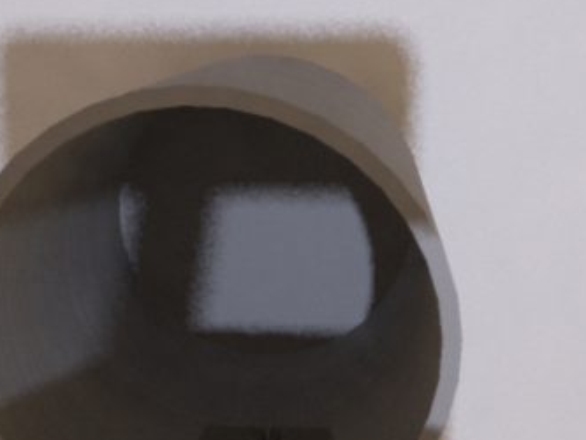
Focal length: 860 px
- What is the depth value of the mug near column 206, row 286? Tell me briefly.
- Approximately 222 mm.
- What depth would a depth sensor at the camera report for the surface at column 433, row 199? Answer in a sentence.
- That's 216 mm.
- Measure how far the mug near column 206, row 286 and the surface at column 472, row 78 are from each other. Tell me briefly.
- Estimated: 85 mm.
- How far from the camera would you say the surface at column 520, row 301 is? Answer in a sentence.
- It's about 220 mm away.
